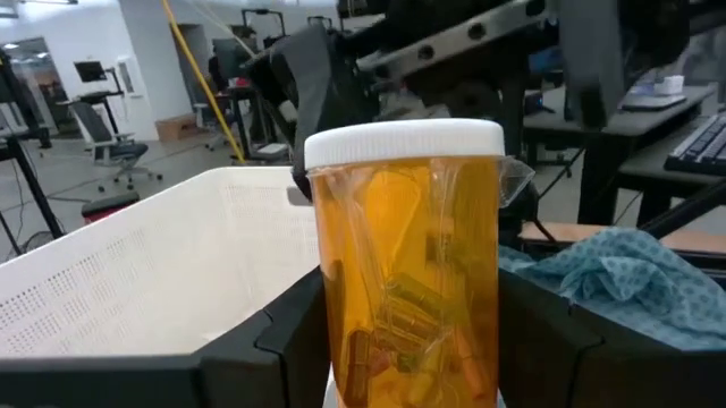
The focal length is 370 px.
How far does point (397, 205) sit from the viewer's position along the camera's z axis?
7.6 centimetres

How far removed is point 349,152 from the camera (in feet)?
0.253

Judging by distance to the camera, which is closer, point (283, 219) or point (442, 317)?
point (442, 317)

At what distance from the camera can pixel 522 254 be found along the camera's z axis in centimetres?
60.9

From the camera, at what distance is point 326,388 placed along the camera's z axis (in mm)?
86

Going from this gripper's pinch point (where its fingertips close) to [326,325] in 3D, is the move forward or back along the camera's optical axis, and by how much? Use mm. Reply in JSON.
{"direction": "back", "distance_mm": 25}

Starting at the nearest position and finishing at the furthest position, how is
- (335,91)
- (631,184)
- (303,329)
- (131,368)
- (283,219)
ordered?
(131,368) < (303,329) < (335,91) < (283,219) < (631,184)

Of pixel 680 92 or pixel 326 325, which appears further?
pixel 680 92

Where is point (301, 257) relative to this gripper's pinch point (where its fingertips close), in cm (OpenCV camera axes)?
(-10.0, 5.0, 40.0)

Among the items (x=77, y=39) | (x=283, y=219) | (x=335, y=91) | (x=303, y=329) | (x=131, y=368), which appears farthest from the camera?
(x=77, y=39)

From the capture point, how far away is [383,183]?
0.076 meters

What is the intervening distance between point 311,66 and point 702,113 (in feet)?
4.245

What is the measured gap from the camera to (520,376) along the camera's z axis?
0.077m

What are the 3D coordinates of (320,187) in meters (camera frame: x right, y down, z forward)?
(-0.010, -0.005, 0.083)

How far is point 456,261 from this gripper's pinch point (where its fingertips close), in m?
0.034

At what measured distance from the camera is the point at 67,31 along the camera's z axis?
461.3 centimetres

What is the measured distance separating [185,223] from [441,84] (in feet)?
1.326

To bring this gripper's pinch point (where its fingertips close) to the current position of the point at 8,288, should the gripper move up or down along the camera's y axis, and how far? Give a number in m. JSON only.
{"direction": "down", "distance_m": 0.045}

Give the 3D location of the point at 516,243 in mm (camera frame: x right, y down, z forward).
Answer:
(259, 60, 630)

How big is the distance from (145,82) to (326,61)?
19.366ft

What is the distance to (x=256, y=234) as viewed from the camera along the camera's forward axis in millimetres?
526

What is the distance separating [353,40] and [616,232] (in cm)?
48.0

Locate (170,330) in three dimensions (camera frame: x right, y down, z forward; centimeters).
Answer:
(-23.4, 14.7, 43.7)

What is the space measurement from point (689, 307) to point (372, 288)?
0.543m

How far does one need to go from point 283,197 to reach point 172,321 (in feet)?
0.658

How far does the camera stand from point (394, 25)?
159 millimetres

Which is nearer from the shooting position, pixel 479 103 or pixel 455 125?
pixel 455 125
